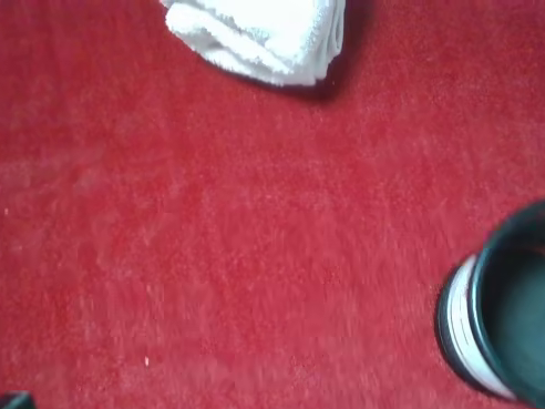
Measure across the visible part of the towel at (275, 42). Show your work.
Real size ≈ 8.3 cm
Opposite edges: (185, 42), (341, 42)
Size in pixels = 341 - 185 = 156 px
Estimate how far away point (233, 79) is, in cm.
38.6
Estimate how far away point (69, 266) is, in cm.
36.2
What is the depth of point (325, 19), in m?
0.328
